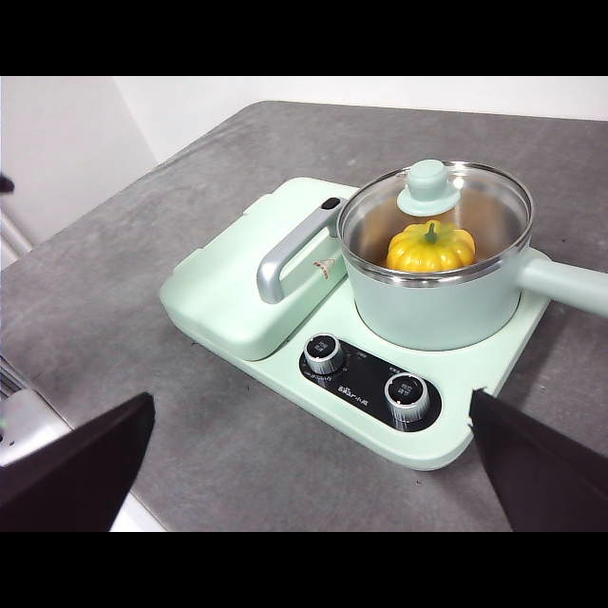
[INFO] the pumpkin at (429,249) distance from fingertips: 29.7 cm
